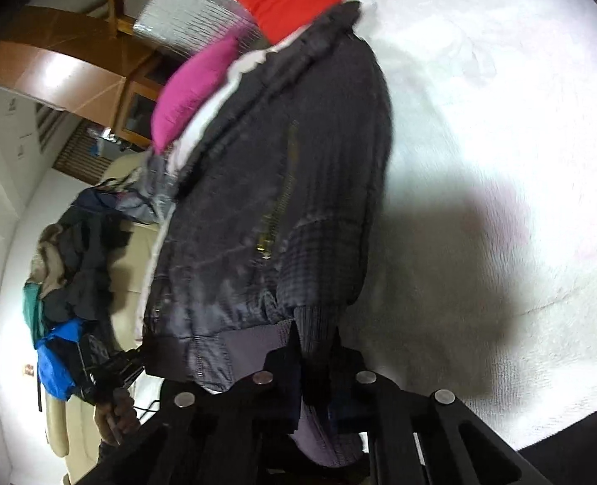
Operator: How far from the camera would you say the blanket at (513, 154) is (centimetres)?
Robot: Depth: 9.3 cm.
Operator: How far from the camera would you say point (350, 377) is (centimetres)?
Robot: Depth: 7.9 cm.
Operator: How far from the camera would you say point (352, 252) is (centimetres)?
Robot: Depth: 11.8 cm.
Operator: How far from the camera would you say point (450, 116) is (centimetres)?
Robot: Depth: 12.7 cm.
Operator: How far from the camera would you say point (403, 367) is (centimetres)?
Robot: Depth: 10.9 cm.
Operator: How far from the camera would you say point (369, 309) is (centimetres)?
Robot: Depth: 13.3 cm.
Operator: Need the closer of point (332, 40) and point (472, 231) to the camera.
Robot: point (472, 231)
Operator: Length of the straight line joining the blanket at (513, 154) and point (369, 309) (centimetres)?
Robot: About 11.9 cm apart.
